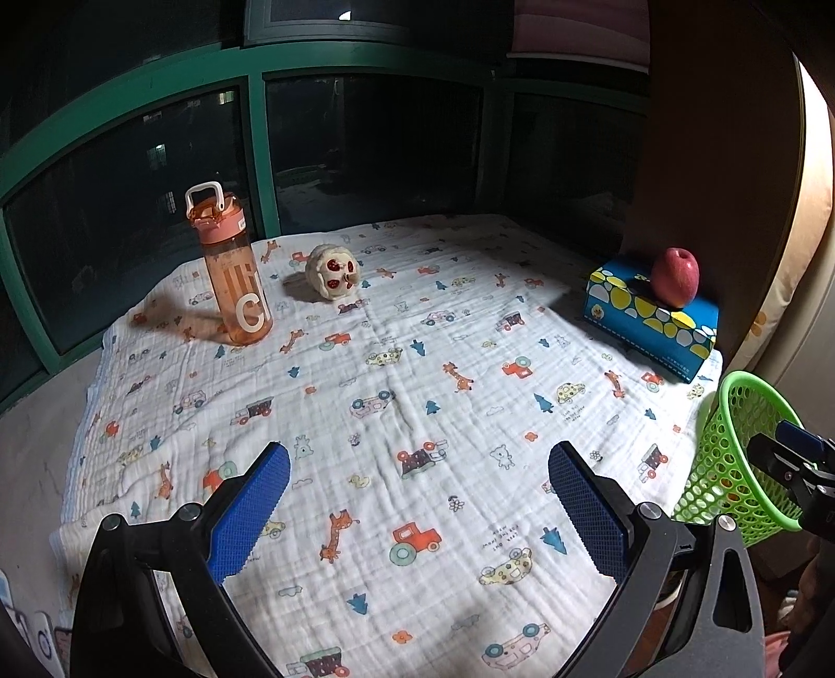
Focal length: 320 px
Give me the width of the small cream skull-shaped toy, please. 3.3 inches
What's the distance from my viewpoint to the patterned cloth? 9.2 inches
How far back from the lens is the small cream skull-shaped toy? 18.4 inches
